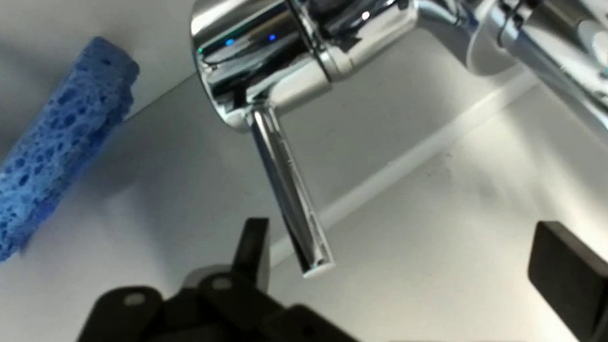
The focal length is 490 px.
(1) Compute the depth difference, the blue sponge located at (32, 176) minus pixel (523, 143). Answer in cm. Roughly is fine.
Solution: My estimate is -7 cm.
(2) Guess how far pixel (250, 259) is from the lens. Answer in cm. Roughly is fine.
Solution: Roughly 13 cm from the viewpoint.
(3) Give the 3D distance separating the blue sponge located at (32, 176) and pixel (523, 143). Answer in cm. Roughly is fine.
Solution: Close to 20 cm.
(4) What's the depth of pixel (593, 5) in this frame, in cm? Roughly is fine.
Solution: Roughly 14 cm.
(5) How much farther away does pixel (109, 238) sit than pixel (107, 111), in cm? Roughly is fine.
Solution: Pixel (109, 238) is farther by 7 cm.
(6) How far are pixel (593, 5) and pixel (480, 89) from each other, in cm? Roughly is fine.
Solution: My estimate is 8 cm.
